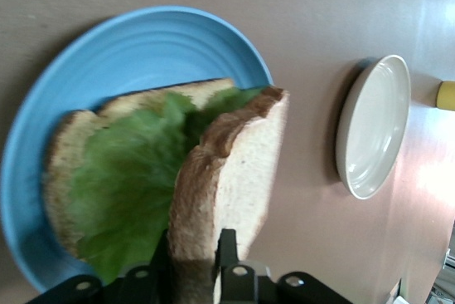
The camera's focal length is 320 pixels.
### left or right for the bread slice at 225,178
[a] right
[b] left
[a]

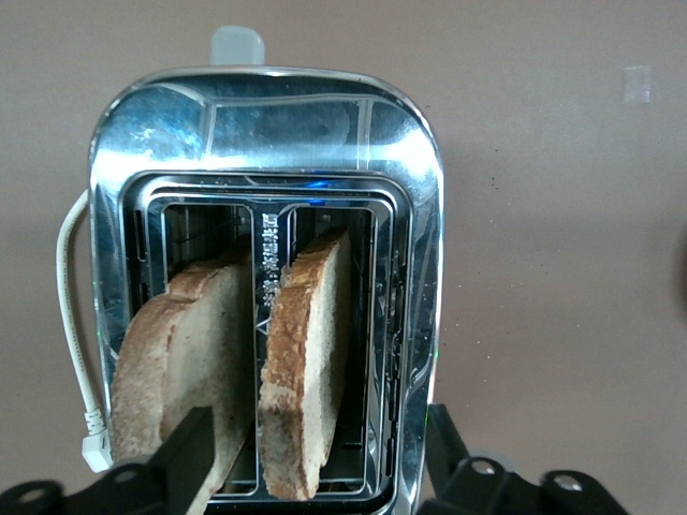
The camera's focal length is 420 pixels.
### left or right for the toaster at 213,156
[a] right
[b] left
[b]

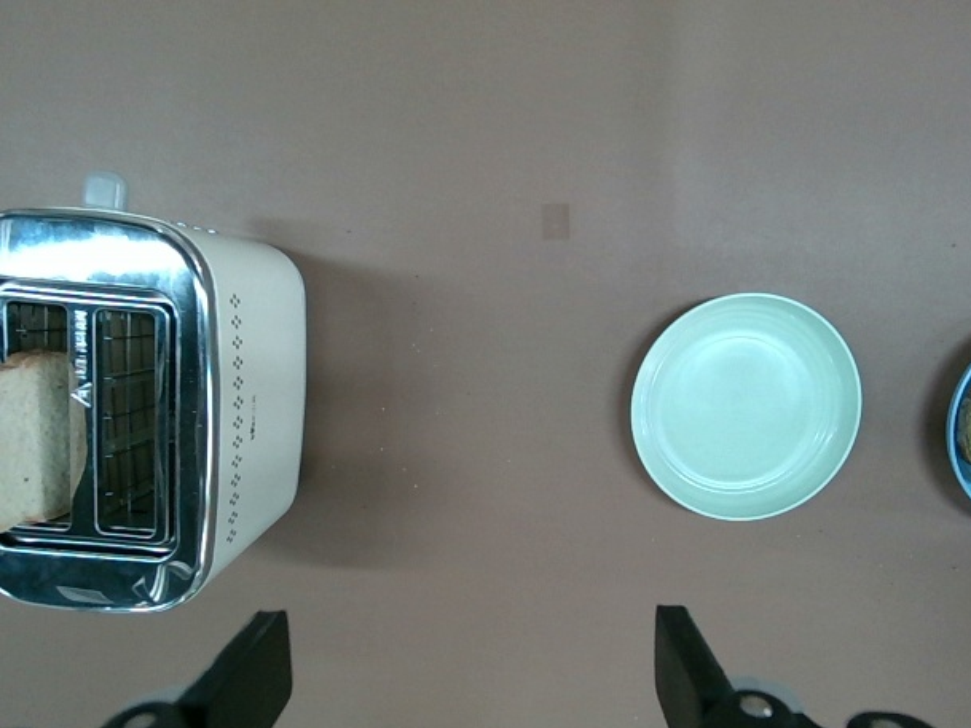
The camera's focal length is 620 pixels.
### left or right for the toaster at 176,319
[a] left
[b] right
[a]

